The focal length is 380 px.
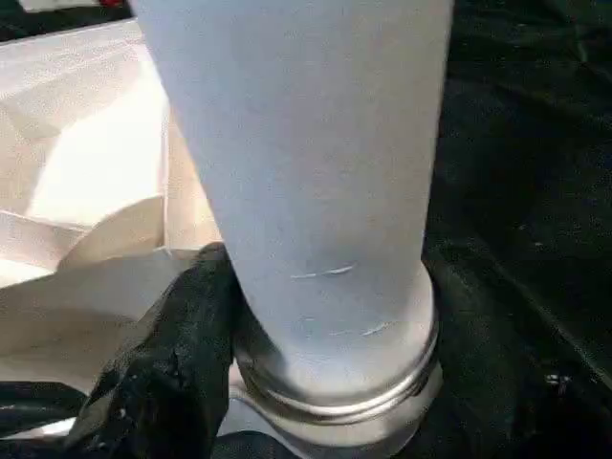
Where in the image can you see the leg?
(306, 172)

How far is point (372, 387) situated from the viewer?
0.087 metres

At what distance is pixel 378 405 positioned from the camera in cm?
8.8
